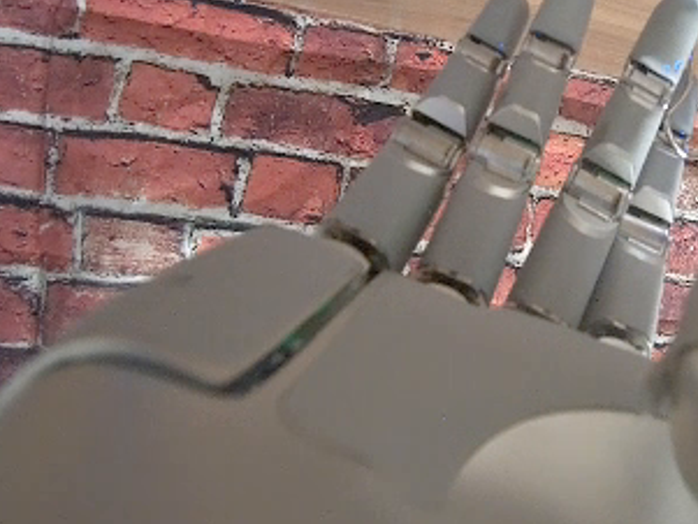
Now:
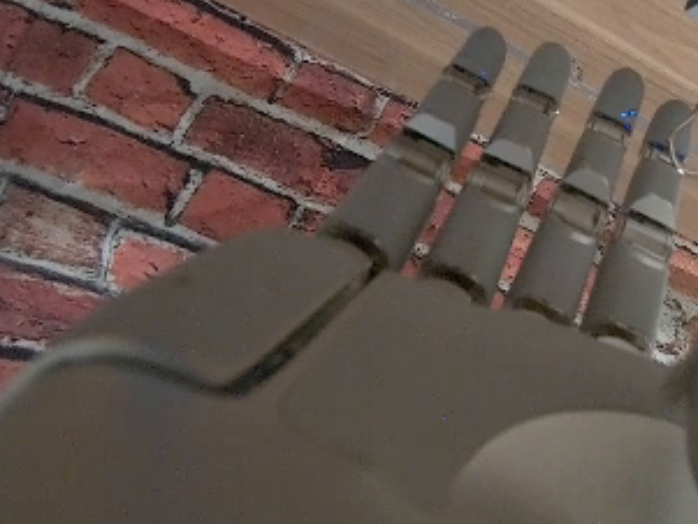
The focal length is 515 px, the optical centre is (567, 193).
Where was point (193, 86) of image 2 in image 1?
[213, 80]
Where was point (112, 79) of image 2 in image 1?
[138, 94]
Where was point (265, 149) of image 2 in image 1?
[298, 122]
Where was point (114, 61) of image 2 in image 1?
[134, 76]
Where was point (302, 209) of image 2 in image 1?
[349, 170]
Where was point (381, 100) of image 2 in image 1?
[392, 44]
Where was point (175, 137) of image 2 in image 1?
[213, 134]
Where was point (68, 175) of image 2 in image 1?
[132, 194]
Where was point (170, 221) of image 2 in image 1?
[234, 211]
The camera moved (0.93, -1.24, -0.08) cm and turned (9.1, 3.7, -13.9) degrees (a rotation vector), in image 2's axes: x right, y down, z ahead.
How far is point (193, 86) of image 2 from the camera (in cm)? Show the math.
In image 1: (213, 80)
Lens distortion: small, but non-square pixels can throw off triangulation
Depth ≈ 50.8 cm
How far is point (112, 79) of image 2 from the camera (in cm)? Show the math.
In image 1: (138, 94)
Lens distortion: small, but non-square pixels can throw off triangulation
Depth ≈ 48.8 cm
